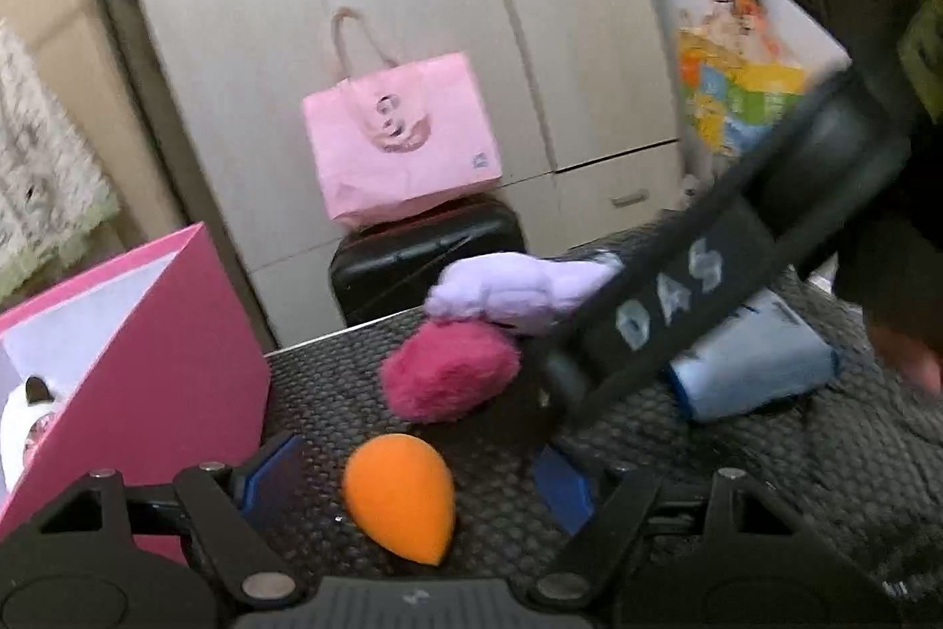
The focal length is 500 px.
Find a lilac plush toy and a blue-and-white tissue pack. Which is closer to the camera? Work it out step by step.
Lilac plush toy: pixel (517, 288), depth ≈ 22.8 cm
Blue-and-white tissue pack: pixel (754, 366), depth ≈ 17.4 cm
Compare the depths: 17.4 < 22.8
Answer: blue-and-white tissue pack
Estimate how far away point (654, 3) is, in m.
0.85
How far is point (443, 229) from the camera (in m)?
0.85
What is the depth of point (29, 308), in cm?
27.7
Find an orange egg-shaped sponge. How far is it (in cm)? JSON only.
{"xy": [399, 499], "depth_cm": 16.7}
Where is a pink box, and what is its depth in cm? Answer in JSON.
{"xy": [138, 366], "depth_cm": 16.3}
